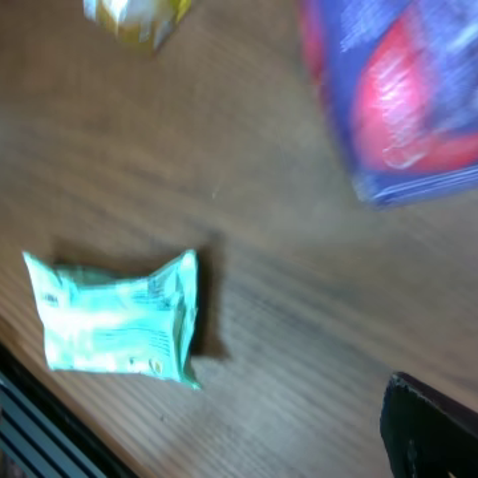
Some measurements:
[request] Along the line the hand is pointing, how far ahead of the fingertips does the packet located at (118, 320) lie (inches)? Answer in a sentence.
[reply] The approach-axis offset between the TCP and the packet located at (118, 320) is 5.9 inches.
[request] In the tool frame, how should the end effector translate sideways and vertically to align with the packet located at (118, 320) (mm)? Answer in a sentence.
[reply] In gripper coordinates, pointing the fingers straight at the packet located at (118, 320) calls for a shift of 44 millimetres left and 88 millimetres down.
